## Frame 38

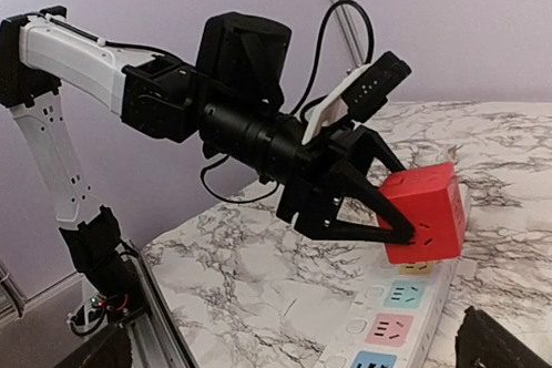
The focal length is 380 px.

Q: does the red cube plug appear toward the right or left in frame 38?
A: right
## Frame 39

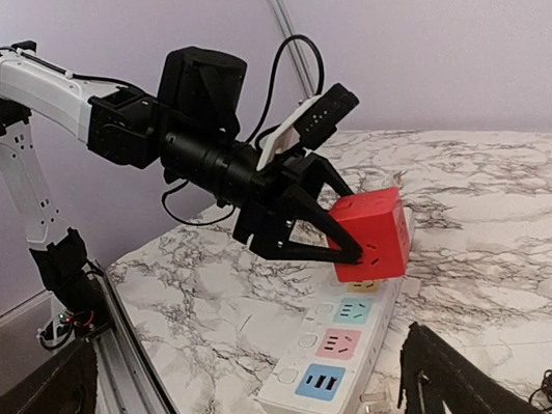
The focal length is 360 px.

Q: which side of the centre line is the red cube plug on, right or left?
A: right
